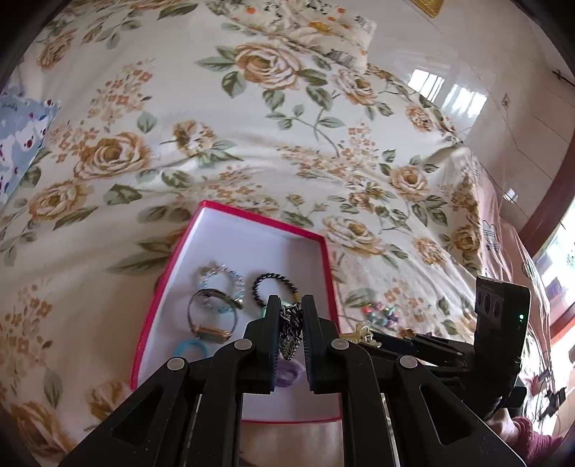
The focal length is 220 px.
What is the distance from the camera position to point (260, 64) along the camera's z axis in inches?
14.65

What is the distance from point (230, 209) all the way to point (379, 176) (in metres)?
0.501

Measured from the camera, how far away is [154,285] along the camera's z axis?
0.224m

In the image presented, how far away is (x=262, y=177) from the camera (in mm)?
466

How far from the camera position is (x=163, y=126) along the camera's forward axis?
0.357m

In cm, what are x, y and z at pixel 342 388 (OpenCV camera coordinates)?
(1.7, 4.9, 6.4)

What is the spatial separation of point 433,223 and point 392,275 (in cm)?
43.1

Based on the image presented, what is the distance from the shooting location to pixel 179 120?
36.9cm

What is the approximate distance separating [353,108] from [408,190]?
0.334 metres

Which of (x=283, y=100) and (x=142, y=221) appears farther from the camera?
(x=283, y=100)

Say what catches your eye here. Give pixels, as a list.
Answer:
- blue ring (191,348)

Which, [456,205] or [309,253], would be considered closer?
[309,253]

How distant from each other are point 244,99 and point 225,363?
0.510m

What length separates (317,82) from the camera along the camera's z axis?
1.463 feet

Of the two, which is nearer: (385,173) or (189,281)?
(189,281)

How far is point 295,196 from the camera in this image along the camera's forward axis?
1.527 ft

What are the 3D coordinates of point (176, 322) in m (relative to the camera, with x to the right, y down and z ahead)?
(-0.125, 0.082, 0.208)

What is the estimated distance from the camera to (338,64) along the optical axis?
448mm
